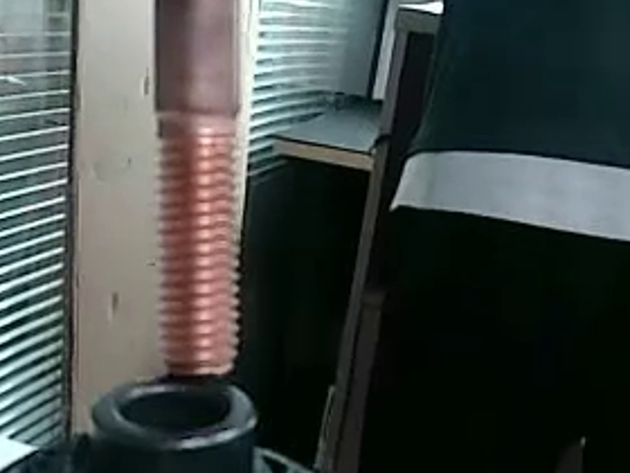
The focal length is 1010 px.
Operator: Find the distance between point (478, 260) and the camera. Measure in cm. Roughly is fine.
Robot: 82 centimetres
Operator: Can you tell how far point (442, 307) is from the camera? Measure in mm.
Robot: 856 millimetres
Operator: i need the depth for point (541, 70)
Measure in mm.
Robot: 755 millimetres
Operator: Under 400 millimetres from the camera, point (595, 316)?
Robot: no
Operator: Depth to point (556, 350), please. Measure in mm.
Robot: 819 millimetres
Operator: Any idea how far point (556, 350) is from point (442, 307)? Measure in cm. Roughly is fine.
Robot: 10 centimetres
